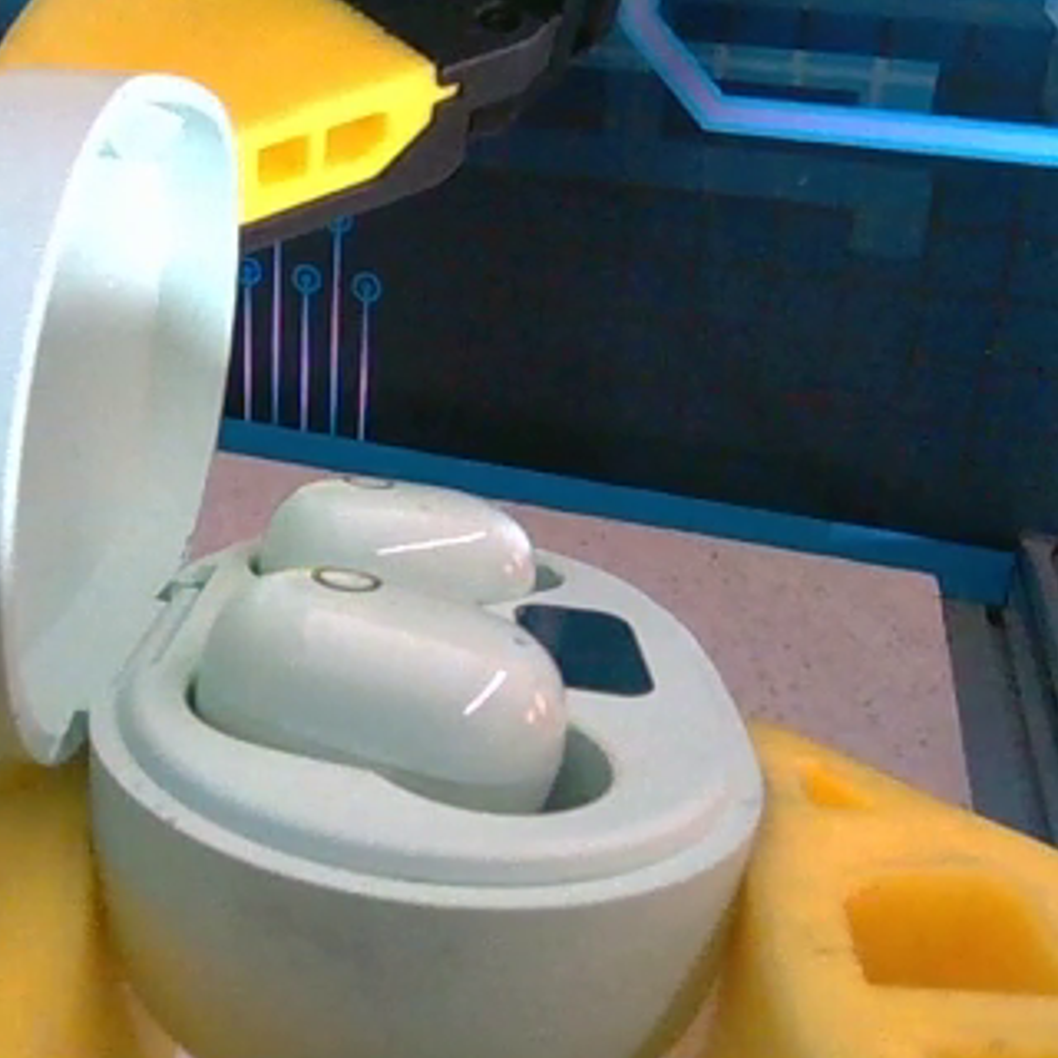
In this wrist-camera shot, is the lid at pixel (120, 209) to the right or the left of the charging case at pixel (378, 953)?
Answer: left
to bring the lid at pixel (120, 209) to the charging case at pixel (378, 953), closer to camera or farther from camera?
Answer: closer
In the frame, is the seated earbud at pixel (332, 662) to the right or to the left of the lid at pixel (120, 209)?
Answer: right
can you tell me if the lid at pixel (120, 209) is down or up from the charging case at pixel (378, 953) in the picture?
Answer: up
